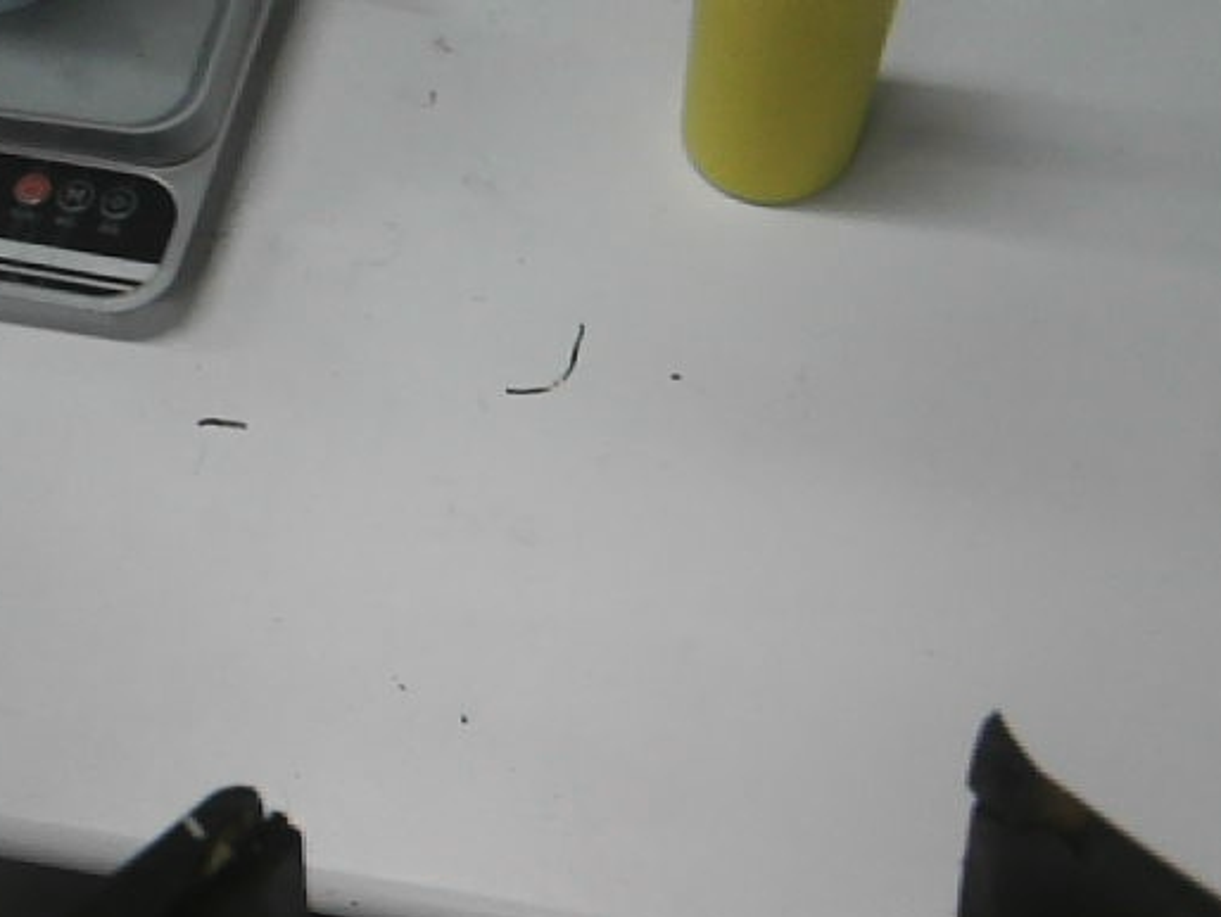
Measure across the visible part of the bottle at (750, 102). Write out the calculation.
Physical size ~ 6.0 cm
Edge pixels: (685, 102), (868, 102)
Apparent size = 868 - 685 = 183 px
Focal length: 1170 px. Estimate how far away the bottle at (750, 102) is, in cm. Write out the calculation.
Distance from the camera = focal length * physical size / apparent size = 1170 * 6.0 / 183 = 38.4 cm
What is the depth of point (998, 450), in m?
0.38
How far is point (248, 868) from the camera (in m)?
0.10
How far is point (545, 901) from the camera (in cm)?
32.0
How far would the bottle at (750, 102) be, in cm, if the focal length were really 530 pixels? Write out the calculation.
Distance from the camera = focal length * physical size / apparent size = 530 * 6.0 / 183 = 17.4 cm
